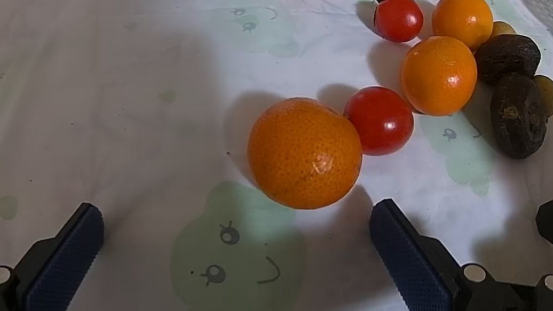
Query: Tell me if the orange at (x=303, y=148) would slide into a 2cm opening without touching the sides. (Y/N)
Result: N
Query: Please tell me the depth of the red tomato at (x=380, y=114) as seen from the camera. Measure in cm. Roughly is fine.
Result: 11cm
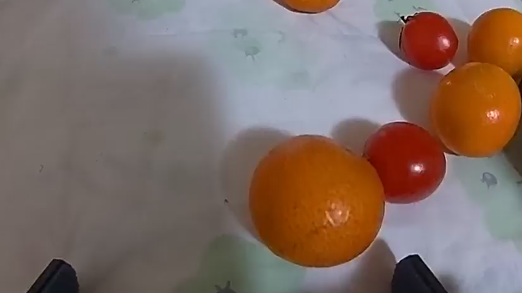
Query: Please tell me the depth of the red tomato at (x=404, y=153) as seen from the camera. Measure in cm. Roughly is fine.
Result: 11cm
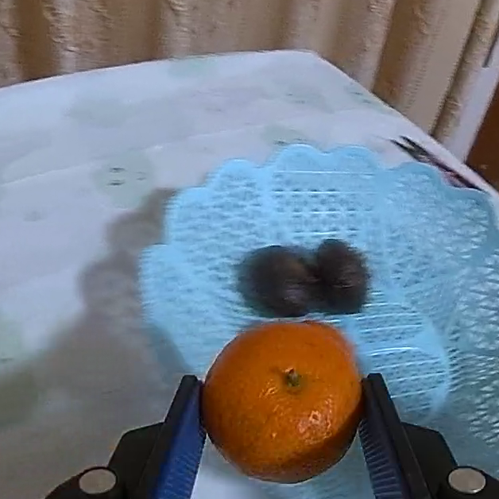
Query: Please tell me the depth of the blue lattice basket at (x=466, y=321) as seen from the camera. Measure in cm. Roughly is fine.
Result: 26cm
